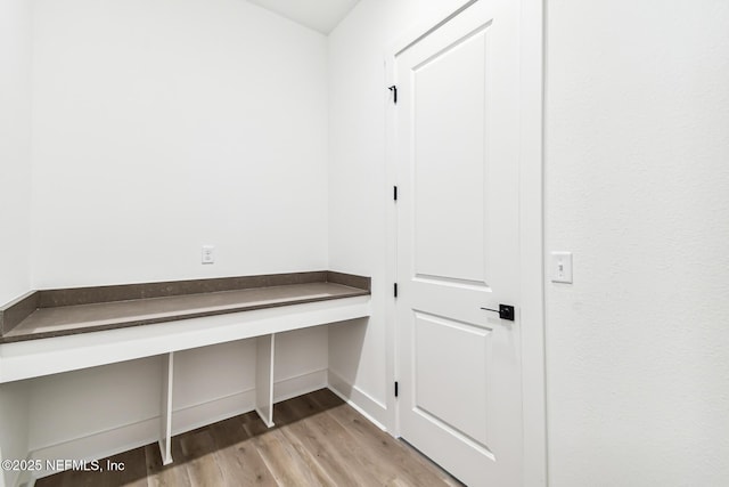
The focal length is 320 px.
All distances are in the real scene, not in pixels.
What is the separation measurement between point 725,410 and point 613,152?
0.81m

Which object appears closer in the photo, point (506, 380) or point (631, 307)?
point (631, 307)

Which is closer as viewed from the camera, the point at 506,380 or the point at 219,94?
the point at 506,380

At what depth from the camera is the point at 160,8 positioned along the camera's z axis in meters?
2.01

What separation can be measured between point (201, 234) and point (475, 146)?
70.2 inches

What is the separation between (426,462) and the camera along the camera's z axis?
68.9 inches

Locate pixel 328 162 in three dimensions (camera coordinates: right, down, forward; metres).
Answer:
(-0.30, -0.68, 2.73)

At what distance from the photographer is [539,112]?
1269 mm

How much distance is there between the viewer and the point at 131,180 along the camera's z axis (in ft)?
6.30

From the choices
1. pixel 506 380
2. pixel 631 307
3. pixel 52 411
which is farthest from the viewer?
pixel 52 411

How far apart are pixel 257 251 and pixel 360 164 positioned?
992 mm

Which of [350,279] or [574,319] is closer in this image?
[574,319]

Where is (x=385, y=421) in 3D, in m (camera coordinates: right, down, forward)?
(0.13, 1.14, 2.06)

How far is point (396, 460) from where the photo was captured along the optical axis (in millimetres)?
1774

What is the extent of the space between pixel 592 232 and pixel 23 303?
2.38 meters

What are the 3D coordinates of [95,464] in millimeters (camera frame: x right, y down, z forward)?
(-1464, 1201, 1752)

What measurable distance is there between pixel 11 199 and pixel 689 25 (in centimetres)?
257

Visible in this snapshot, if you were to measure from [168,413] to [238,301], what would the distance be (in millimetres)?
674

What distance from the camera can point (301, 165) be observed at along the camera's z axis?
2605mm

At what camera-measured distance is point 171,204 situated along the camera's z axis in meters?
2.05

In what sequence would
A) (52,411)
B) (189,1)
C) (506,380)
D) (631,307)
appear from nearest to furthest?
1. (631,307)
2. (506,380)
3. (52,411)
4. (189,1)

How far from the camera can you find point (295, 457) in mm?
1800

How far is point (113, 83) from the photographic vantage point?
1.87m
